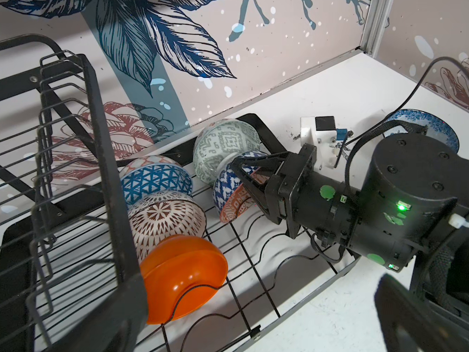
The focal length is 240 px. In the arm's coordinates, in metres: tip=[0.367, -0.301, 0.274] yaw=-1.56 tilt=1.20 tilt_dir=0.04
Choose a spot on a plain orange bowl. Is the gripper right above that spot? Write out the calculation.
Plain orange bowl: pixel (183, 277)
Going straight down, the gripper lands at: (269, 349)
Gap right in the picture ≈ -0.103 m
Gap up in the picture ≈ 0.064 m
Picture right, in the arm's axes = (cos(yaw), sin(yaw)) = (cos(-1.56), sin(-1.56)) = (0.011, -1.000)
Picture up, in the arm's axes = (-sin(yaw), cos(yaw)) = (1.000, 0.011)
Move = gap right × picture right + gap up × picture up = -0.103 × (0.011, -1.000) + 0.064 × (1.000, 0.011) = (0.063, 0.104) m
Target = tip + move = (0.367, -0.301) + (0.063, 0.104) = (0.430, -0.197) m
Length of the move = √(0.063² + 0.104²) = 0.122 m
Lined up (within 0.02 m)? 0.122 ≥ 0.02, so no
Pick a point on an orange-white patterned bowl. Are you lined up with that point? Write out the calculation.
Orange-white patterned bowl: pixel (232, 195)
Going straight down, the gripper lands at: (269, 349)
Gap right in the picture ≈ -0.040 m
Gap up in the picture ≈ 0.141 m
Picture right, in the arm's axes = (cos(yaw), sin(yaw)) = (cos(-1.56), sin(-1.56)) = (0.011, -1.000)
Picture up, in the arm's axes = (-sin(yaw), cos(yaw)) = (1.000, 0.011)
Move = gap right × picture right + gap up × picture up = -0.040 × (0.011, -1.000) + 0.141 × (1.000, 0.011) = (0.141, 0.042) m
Target = tip + move = (0.367, -0.301) + (0.141, 0.042) = (0.508, -0.259) m
Length of the move = √(0.141² + 0.042²) = 0.147 m
Lined up (within 0.02 m)? 0.147 ≥ 0.02, so no
